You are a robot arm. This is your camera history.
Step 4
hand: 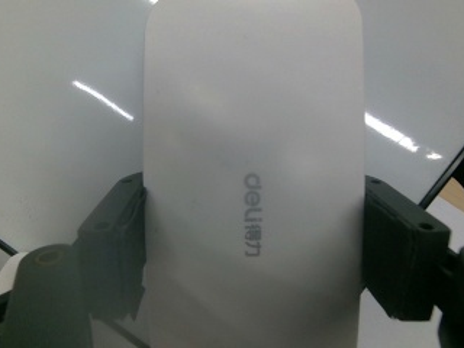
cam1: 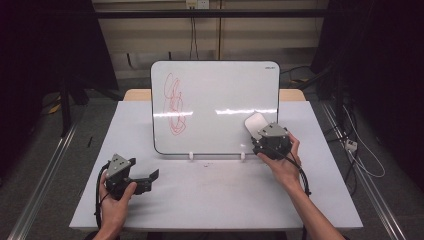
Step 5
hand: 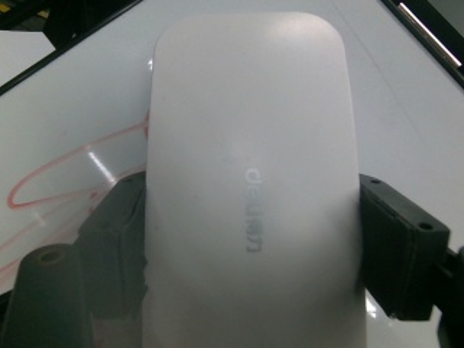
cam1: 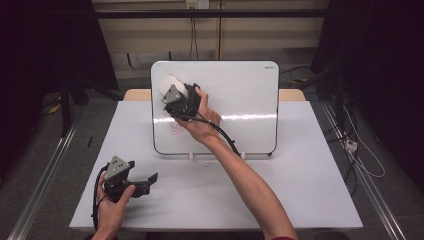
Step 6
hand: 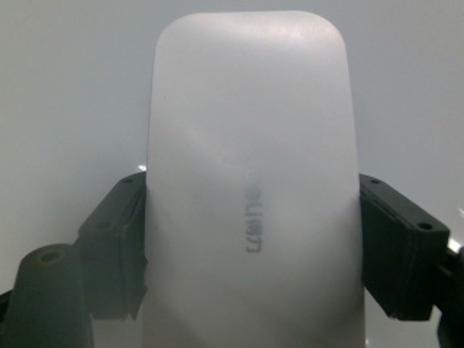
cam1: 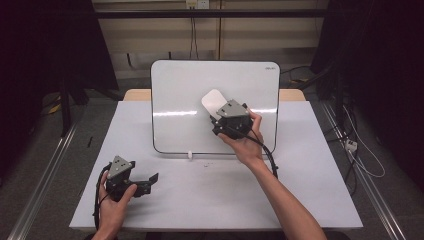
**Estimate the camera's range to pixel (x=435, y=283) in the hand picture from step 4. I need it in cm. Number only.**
7.0

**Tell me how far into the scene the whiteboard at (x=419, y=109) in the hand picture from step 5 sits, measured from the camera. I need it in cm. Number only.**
13.0

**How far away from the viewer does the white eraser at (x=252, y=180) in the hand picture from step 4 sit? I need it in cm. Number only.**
8.5

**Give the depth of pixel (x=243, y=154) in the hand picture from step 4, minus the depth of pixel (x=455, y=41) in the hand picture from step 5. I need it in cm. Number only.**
-117.0

